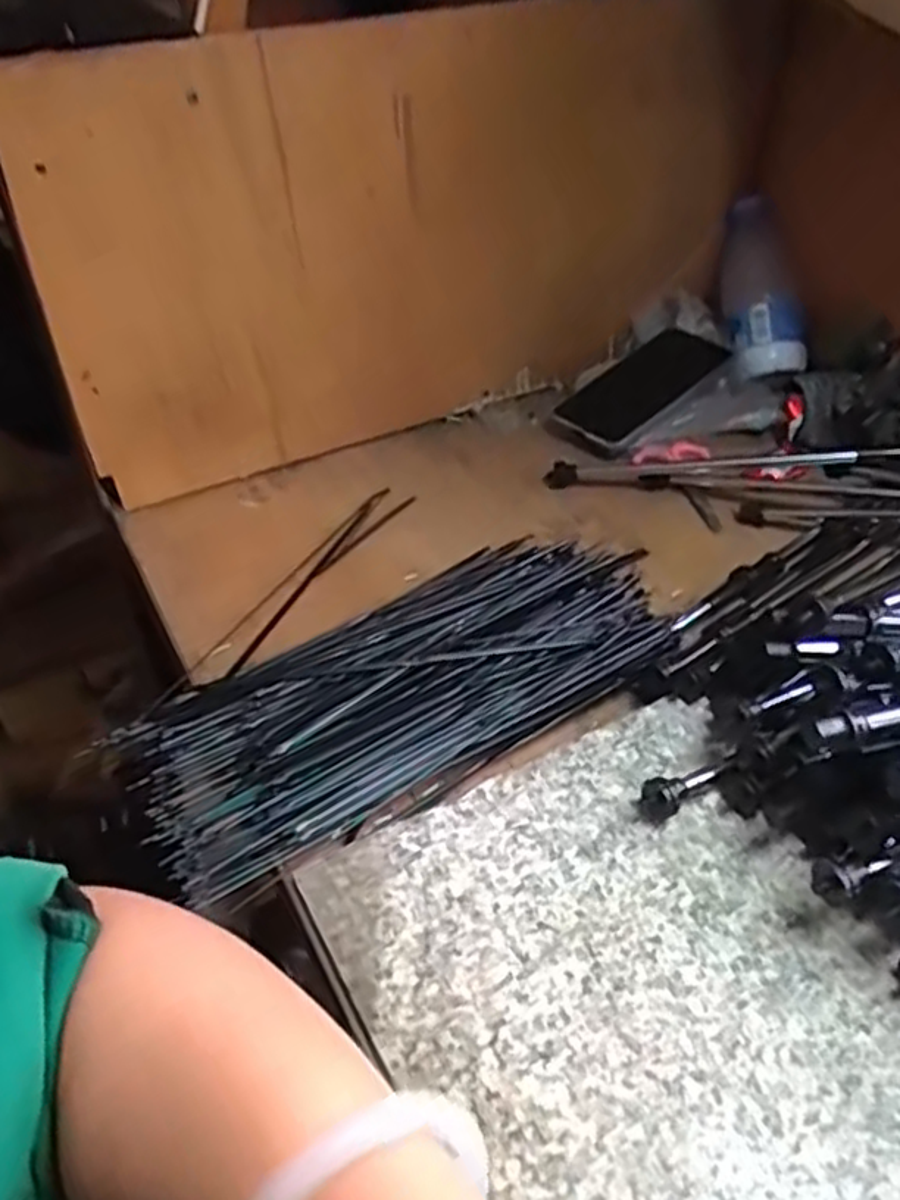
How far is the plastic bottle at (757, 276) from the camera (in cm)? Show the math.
Opposite edges: (739, 199), (791, 373)
True span across the view ≈ 15.5 cm
Span in pixels = √((791 − 739)² + (373 − 199)²) = 182 px
Focal length ≈ 900 px
Depth = focal length × true span / span in pixels = 900 × 15.5 / 182 = 76.6 cm
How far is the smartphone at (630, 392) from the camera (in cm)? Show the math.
Opposite edges: (578, 438), (695, 334)
True span across the view ≈ 13.0 cm
Span in pixels = √((695 − 578)² + (438 − 334)²) = 157 px
Depth = focal length × true span / span in pixels = 900 × 13.0 / 157 = 74.5 cm
